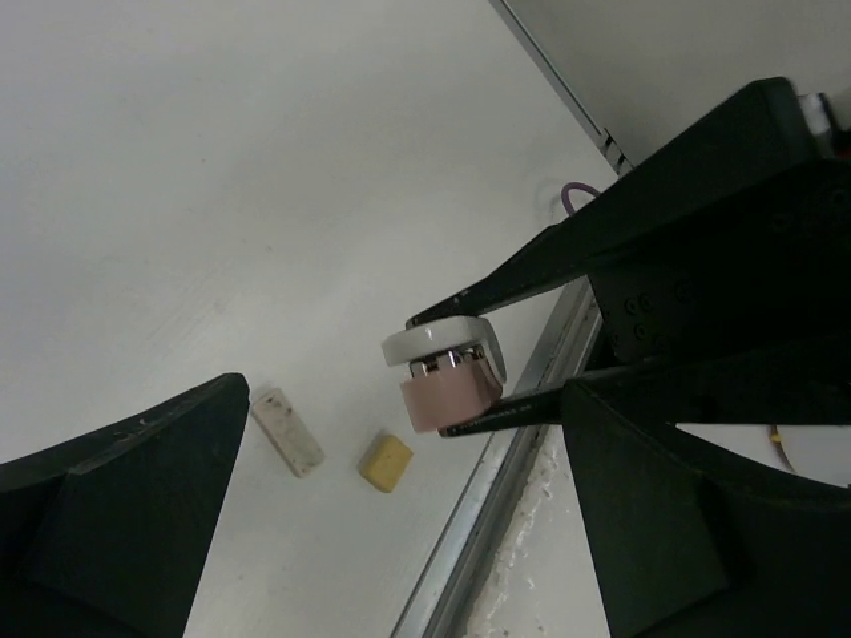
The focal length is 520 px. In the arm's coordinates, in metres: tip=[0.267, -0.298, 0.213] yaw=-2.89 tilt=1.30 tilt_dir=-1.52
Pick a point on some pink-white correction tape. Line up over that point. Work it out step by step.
Pink-white correction tape: at (454, 355)
Spot straight below the gripper: (400, 386)
Gap right in the image ~ 0.010 m
Gap up in the image ~ 0.008 m
Image right, in the arm's axes = (cos(yaw), sin(yaw)) = (cos(-2.89), sin(-2.89)) = (-0.969, -0.249)
Image up, in the arm's axes = (-sin(yaw), cos(yaw)) = (0.249, -0.969)
Move = gap right * image right + gap up * image up = 0.010 * (-0.969, -0.249) + 0.008 * (0.249, -0.969) = (-0.008, -0.010) m
Goal = tip + move = (0.267, -0.298) + (-0.008, -0.010) = (0.259, -0.308) m
Length of the move = sqrt((-0.008)**2 + (-0.010)**2) = 0.013 m
Lined up before moving (within 0.02 m)? 0.013 < 0.02, so yes
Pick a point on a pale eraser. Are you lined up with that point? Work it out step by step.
Pale eraser: at (282, 424)
Spot straight below the gripper: (400, 386)
Gap right in the image ~ 0.032 m (as if seen from straight overhead; perspective puts the point's pixel left of the landing spot)
Gap up in the image ~ 0.017 m (as if seen from straight overhead; perspective puts the point's pixel below the landing spot)
Image right, in the arm's axes = (cos(yaw), sin(yaw)) = (cos(-2.89), sin(-2.89)) = (-0.969, -0.249)
Image up, in the arm's axes = (-sin(yaw), cos(yaw)) = (0.249, -0.969)
Move = gap right * image right + gap up * image up = 0.032 * (-0.969, -0.249) + 0.017 * (0.249, -0.969) = (-0.027, -0.024) m
Goal = tip + move = (0.267, -0.298) + (-0.027, -0.024) = (0.240, -0.322) m
Length of the move = sqrt((-0.027)**2 + (-0.024)**2) = 0.036 m
Lined up (within 0.02 m)? 0.036 >= 0.02, so no
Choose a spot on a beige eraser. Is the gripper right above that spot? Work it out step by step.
Beige eraser: at (382, 468)
Spot straight below the gripper: (400, 386)
Gap right in the image ~ 0.103 m (as if seen from straight overhead; perspective puts the point's pixel left of the landing spot)
Gap up in the image ~ -0.006 m
Image right, in the arm's axes = (cos(yaw), sin(yaw)) = (cos(-2.89), sin(-2.89)) = (-0.969, -0.249)
Image up, in the arm's axes = (-sin(yaw), cos(yaw)) = (0.249, -0.969)
Move = gap right * image right + gap up * image up = 0.103 * (-0.969, -0.249) + (-0.006) * (0.249, -0.969) = (-0.101, -0.020) m
Goal = tip + move = (0.267, -0.298) + (-0.101, -0.020) = (0.166, -0.318) m
Length of the move = sqrt((-0.101)**2 + (-0.020)**2) = 0.103 m
Lined up (within 0.02 m)? 0.103 >= 0.02, so no
